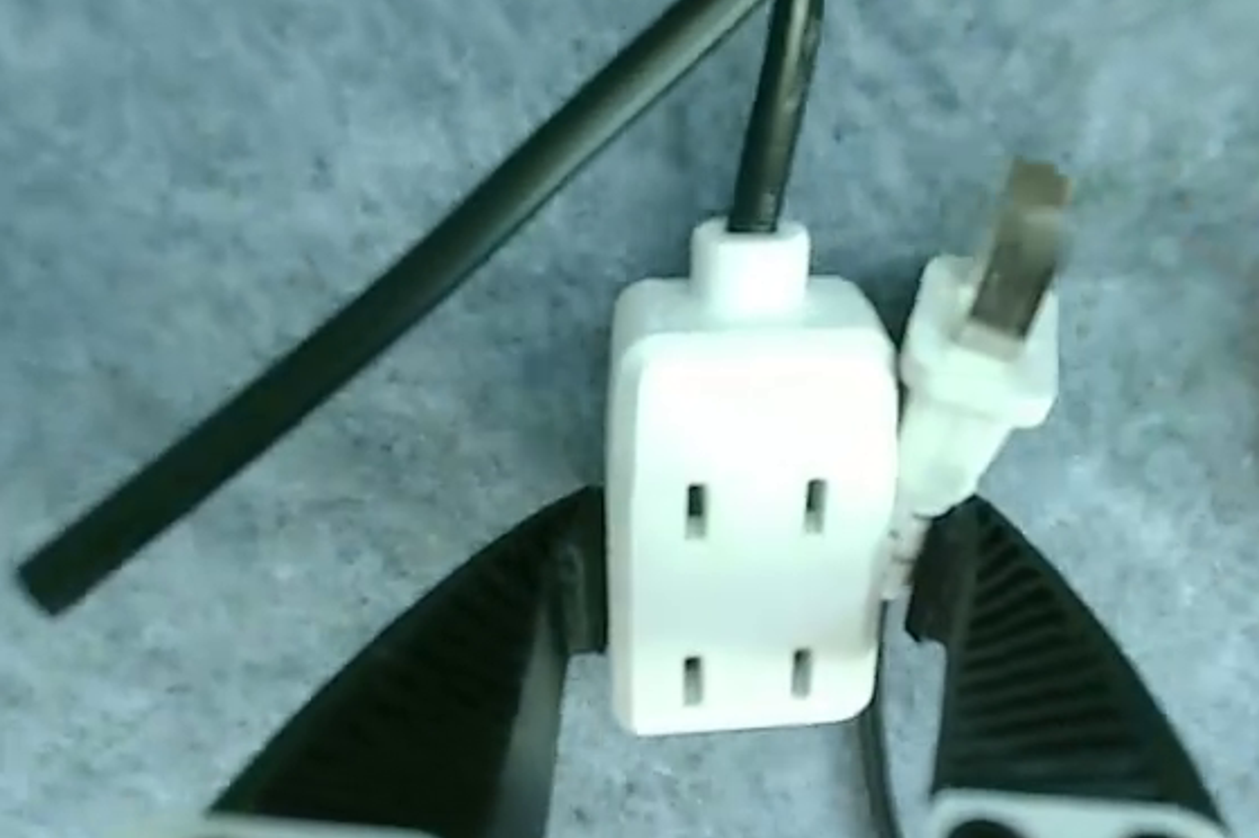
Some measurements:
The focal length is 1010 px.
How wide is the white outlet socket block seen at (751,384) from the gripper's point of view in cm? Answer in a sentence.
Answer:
A grasp on the white outlet socket block seen at (751,384) requires a jaw opening of about 2.9 cm.
